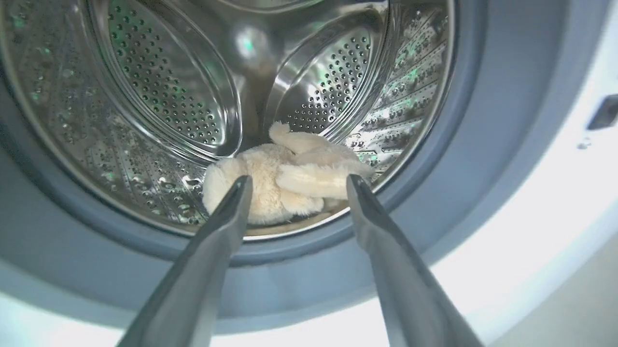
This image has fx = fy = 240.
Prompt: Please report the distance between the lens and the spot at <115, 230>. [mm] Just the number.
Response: 180

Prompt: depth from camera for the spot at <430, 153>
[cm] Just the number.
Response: 20.4

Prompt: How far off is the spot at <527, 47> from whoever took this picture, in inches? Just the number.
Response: 4.8

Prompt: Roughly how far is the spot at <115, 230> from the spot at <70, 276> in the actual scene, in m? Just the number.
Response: 0.052

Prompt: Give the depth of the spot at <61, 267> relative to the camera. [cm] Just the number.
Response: 12.9

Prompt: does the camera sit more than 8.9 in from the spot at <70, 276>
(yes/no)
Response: No.

